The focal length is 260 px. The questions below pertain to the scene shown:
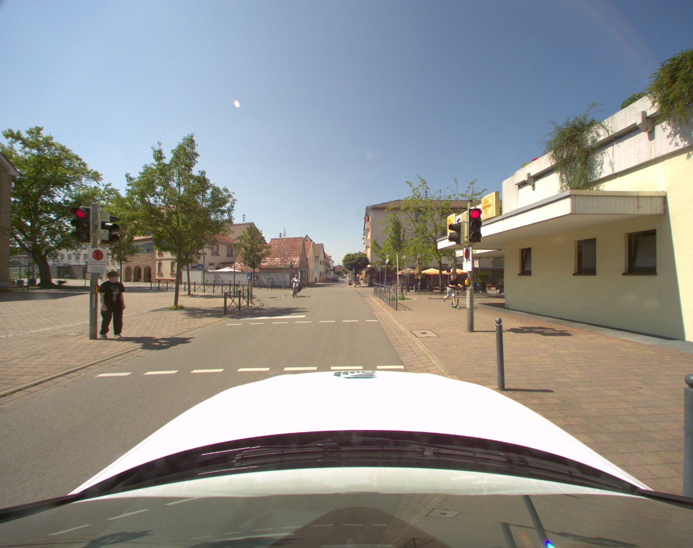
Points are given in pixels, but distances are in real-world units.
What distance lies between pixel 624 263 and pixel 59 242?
1753 inches

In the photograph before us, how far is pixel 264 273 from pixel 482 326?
103 ft

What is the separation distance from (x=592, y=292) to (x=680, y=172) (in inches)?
124

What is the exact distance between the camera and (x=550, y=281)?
856 centimetres

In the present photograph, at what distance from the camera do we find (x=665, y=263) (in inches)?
218

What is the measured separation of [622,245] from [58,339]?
1401cm

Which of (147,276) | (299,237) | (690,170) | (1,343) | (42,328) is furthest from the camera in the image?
(147,276)

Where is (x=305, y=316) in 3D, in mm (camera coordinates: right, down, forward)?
(-1673, 1605, 9583)

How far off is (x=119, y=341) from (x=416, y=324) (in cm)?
755

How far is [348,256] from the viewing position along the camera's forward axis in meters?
38.2

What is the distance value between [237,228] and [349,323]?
4783 cm

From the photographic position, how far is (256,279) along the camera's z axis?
34673mm

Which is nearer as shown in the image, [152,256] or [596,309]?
[596,309]

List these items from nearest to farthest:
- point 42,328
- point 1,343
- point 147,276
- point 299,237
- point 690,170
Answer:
point 690,170
point 1,343
point 42,328
point 299,237
point 147,276

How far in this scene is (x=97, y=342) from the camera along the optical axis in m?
6.05

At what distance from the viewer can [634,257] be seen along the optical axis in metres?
6.25

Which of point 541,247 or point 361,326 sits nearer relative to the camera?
point 361,326

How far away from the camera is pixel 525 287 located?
968 centimetres

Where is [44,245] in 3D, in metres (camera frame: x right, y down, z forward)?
(-30.88, -2.67, 26.10)

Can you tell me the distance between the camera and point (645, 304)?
233 inches

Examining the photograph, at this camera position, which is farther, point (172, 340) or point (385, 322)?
point (385, 322)

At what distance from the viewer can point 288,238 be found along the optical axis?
137 feet

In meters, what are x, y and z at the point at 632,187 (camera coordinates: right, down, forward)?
(6.72, -1.99, 6.19)
